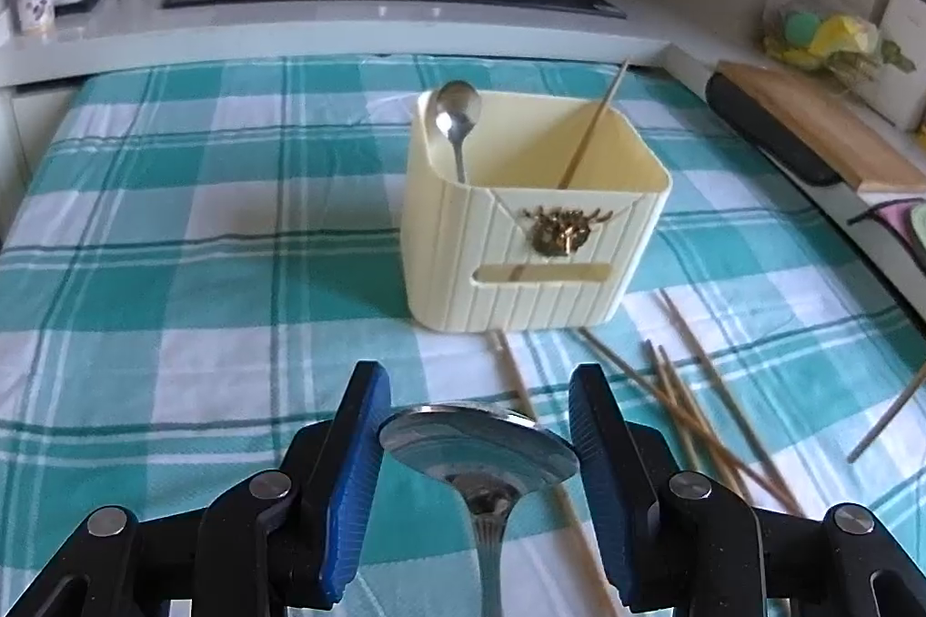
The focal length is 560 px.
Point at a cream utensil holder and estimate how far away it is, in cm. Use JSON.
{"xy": [478, 271], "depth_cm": 35.5}
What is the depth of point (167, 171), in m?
0.48
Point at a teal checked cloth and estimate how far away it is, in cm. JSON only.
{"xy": [195, 279], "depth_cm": 38.2}
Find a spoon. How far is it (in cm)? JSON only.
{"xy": [492, 457], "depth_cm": 10.6}
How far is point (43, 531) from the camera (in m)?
0.21
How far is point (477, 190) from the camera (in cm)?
31.2
